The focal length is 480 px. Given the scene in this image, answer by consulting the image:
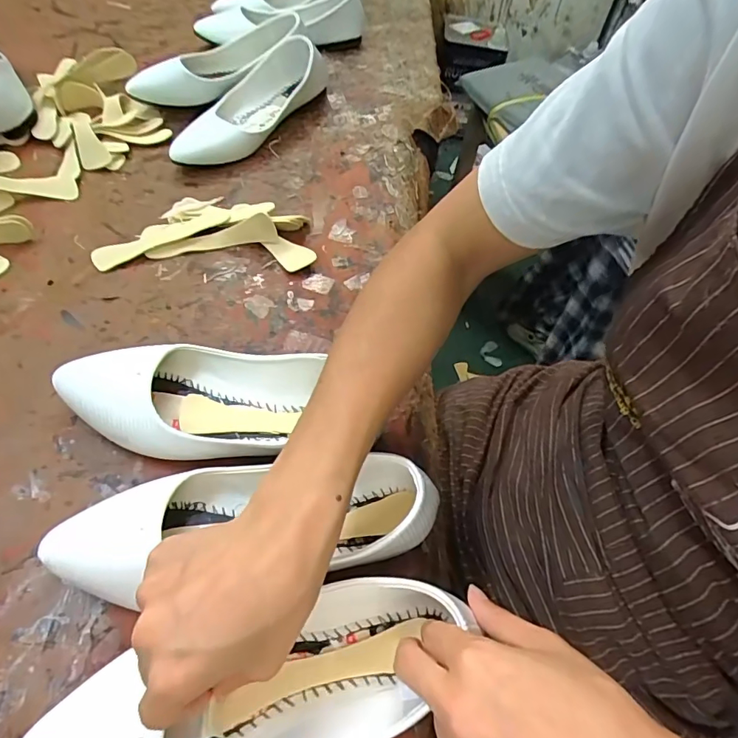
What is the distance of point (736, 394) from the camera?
205 mm

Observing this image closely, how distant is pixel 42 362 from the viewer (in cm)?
41.5

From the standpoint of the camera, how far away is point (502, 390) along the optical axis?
0.496 metres

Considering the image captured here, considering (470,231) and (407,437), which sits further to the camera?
(407,437)

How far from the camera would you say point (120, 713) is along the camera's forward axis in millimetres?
259

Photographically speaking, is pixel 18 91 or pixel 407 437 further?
pixel 18 91

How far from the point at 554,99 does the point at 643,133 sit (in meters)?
0.057

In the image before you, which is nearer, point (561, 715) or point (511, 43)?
point (561, 715)

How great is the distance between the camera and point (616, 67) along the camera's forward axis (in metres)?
0.224

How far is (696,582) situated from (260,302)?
399 millimetres

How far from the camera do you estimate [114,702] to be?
26.2cm

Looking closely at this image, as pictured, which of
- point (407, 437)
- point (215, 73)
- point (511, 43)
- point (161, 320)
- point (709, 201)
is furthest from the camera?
point (511, 43)

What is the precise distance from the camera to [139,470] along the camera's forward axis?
1.200 ft

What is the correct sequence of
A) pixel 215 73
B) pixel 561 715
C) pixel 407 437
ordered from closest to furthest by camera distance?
pixel 561 715
pixel 407 437
pixel 215 73

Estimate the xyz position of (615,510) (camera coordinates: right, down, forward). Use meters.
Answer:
(0.163, 0.093, 0.316)

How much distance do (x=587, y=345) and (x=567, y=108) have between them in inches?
26.77

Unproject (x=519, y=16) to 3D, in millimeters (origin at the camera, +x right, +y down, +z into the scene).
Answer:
(546, -1281, 1741)

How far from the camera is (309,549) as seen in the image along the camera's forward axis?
24.2cm

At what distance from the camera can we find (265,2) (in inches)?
31.12

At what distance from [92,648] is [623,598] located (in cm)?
33.8

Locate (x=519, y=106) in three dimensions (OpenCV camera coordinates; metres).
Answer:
(0.338, -0.590, 1.077)

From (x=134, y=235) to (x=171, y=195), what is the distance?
7.2 cm

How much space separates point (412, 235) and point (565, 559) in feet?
0.822
